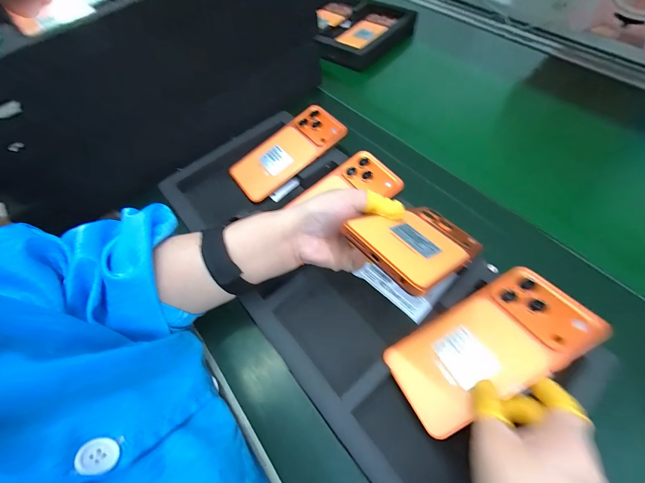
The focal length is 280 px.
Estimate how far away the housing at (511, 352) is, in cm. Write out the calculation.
Edges: (410, 405), (574, 299)
Actual size ~ 16.8 cm
Apparent size = sqrt((574 - 410)**2 + (405 - 299)**2) = 195 px
Depth = focal length * actual size / apparent size = 280 * 16.8 / 195 = 24.1 cm
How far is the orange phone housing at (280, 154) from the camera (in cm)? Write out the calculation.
Edges: (240, 189), (334, 117)
Actual size ~ 16.7 cm
Apparent size = sqrt((334 - 240)**2 + (189 - 117)**2) = 118 px
Depth = focal length * actual size / apparent size = 280 * 16.7 / 118 = 39.6 cm
